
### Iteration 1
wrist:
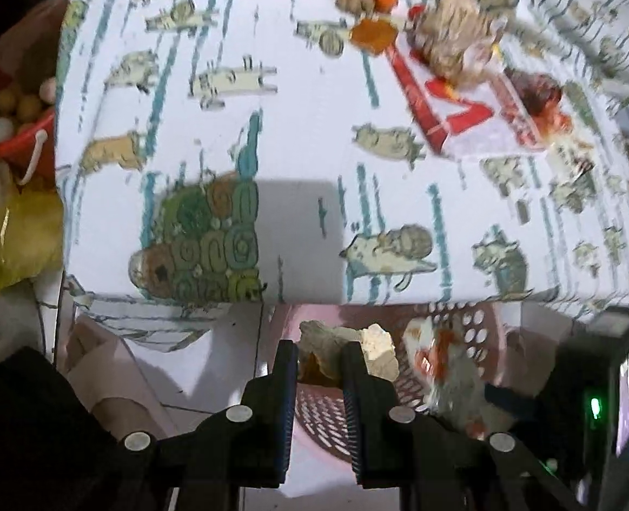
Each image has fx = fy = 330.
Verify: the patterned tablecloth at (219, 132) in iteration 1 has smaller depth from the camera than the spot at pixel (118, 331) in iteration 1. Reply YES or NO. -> YES
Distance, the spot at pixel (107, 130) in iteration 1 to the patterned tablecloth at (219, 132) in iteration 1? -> About 65 mm.

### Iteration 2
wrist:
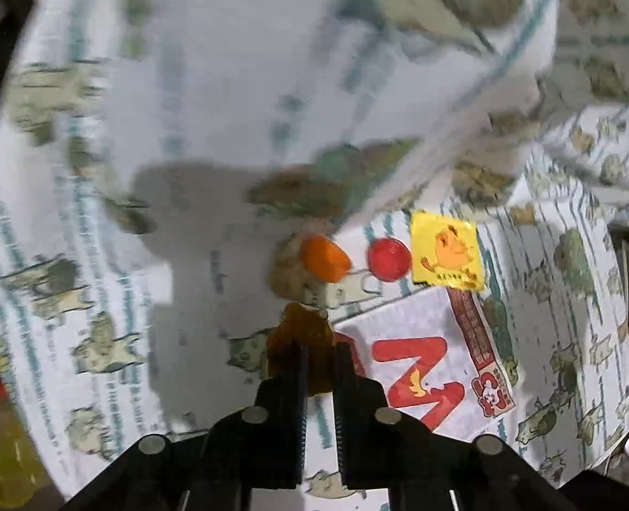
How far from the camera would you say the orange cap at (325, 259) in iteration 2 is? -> It's roughly 198 mm from the lens.
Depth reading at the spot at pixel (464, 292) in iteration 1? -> That's 174 mm.

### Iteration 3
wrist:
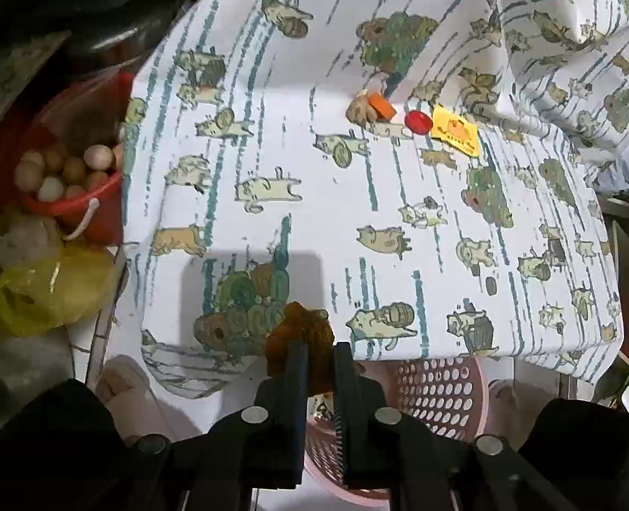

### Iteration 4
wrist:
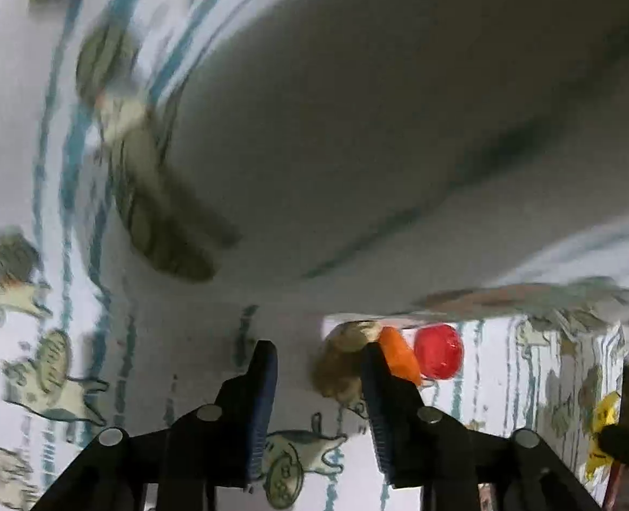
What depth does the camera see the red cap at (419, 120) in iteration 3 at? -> Maybe 317 mm.
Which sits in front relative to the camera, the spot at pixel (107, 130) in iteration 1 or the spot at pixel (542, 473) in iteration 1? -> The spot at pixel (542, 473) in iteration 1 is the nearer one.
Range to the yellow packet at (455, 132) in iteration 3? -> 320 mm, roughly.
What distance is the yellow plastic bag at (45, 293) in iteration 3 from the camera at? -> Maybe 290 mm.
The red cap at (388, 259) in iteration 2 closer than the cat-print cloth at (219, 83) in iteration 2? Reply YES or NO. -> NO
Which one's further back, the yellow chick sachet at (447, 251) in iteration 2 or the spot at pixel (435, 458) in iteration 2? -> Probably the yellow chick sachet at (447, 251) in iteration 2.
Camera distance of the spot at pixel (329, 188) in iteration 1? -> It's 168 mm away.
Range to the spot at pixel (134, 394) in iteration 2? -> The camera is 166 mm from the spot at pixel (134, 394) in iteration 2.
